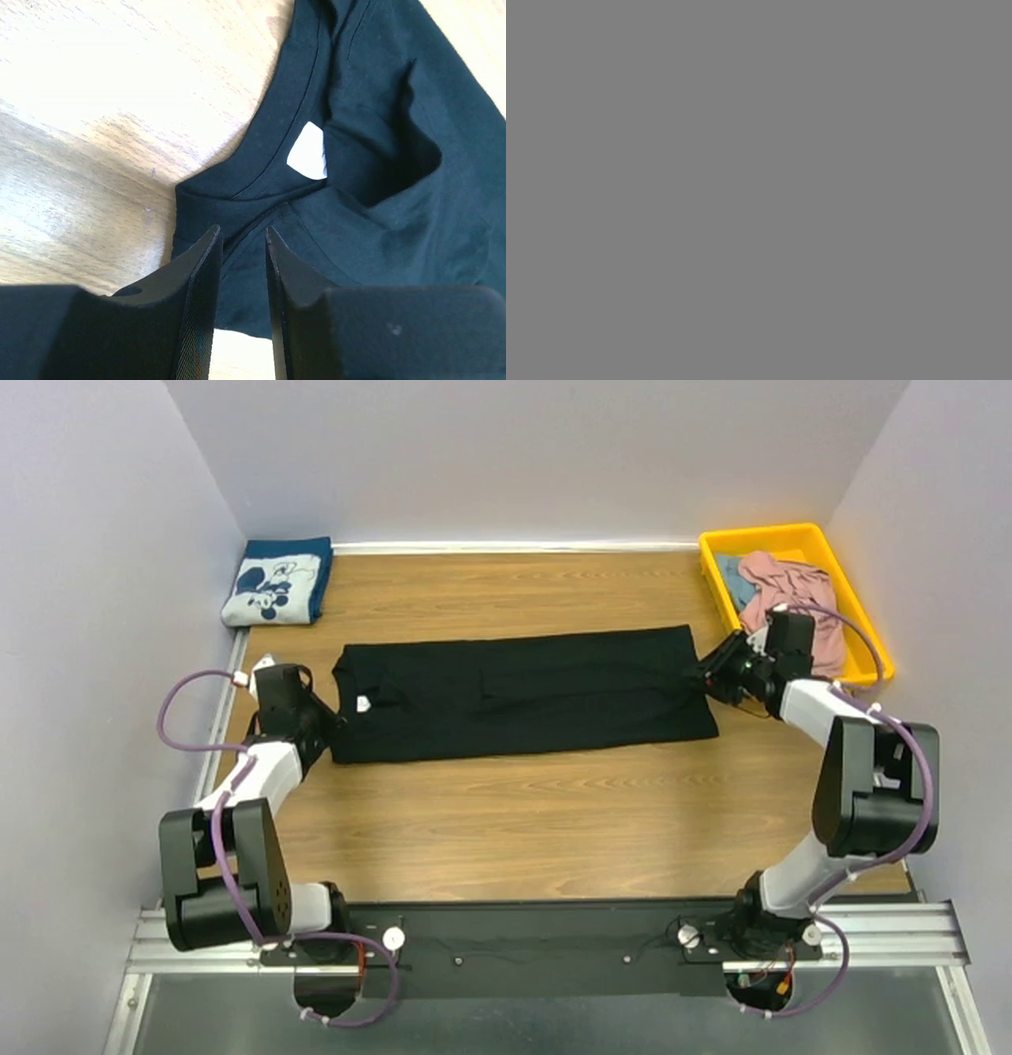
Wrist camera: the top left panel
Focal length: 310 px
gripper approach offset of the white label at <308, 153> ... 66 mm
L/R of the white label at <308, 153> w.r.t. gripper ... right
